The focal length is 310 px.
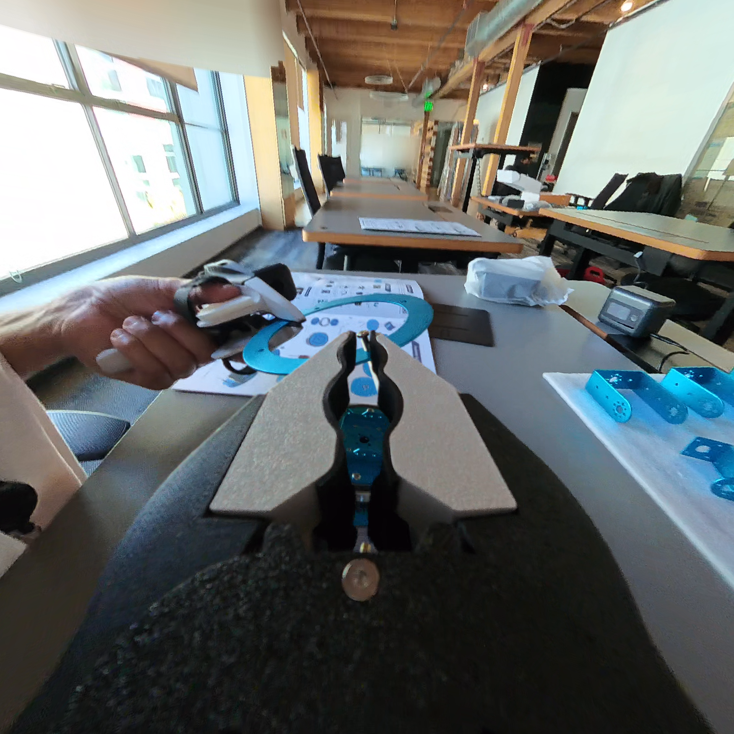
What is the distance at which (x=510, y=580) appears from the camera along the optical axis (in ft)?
0.162

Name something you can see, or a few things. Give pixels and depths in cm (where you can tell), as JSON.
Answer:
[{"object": "thin screw", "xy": [365, 345], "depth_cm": 13.6}, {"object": "open booklet", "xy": [397, 288]}]

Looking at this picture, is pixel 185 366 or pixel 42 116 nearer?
pixel 185 366

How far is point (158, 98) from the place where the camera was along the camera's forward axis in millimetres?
2646

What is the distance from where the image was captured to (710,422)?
0.314 m

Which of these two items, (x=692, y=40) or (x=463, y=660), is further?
(x=692, y=40)

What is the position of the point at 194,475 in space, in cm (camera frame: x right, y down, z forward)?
(-4.0, 2.5, 7.1)

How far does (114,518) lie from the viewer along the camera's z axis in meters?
0.209

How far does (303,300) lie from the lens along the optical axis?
1.647 feet

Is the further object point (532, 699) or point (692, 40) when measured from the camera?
point (692, 40)

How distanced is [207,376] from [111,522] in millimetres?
166

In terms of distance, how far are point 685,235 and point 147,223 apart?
11.611 feet

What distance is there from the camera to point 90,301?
0.251 meters

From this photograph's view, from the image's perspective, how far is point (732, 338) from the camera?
213.9cm

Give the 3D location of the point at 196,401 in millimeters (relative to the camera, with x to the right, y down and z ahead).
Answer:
(-172, 35, 310)

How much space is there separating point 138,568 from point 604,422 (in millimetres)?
376

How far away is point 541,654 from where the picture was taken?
0.137 feet

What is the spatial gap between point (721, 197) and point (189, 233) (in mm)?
5705
